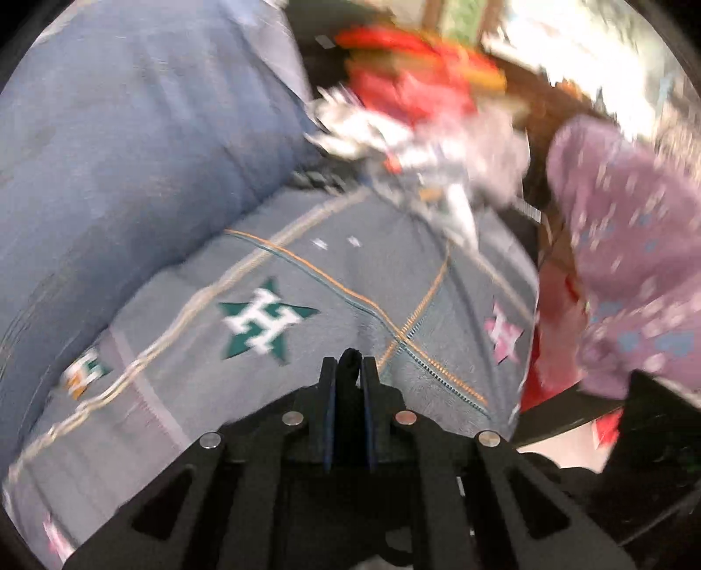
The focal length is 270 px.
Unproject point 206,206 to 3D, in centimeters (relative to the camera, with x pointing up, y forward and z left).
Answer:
(13.4, 35.3, 21.7)

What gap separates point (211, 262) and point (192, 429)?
21.5 centimetres

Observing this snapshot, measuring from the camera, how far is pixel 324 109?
45.9 centimetres

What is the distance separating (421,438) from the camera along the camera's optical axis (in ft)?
0.229

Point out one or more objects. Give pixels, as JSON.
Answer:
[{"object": "black pants", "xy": [348, 357]}]

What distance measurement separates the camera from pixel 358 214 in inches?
16.12

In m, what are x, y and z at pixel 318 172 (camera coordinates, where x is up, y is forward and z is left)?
(0.224, 0.456, 0.056)

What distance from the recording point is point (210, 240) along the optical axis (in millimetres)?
377

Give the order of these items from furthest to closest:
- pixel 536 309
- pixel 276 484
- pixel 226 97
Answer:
pixel 536 309 > pixel 226 97 > pixel 276 484

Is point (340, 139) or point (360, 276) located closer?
point (360, 276)

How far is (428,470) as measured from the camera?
5.7 cm

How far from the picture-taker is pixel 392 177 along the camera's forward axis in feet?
1.390

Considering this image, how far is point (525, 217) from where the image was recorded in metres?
0.545

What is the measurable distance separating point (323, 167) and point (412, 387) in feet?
1.332

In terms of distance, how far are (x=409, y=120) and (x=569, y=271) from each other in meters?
0.576

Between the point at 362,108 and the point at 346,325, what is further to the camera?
the point at 362,108

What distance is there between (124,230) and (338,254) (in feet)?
0.970

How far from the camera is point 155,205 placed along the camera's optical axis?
279mm
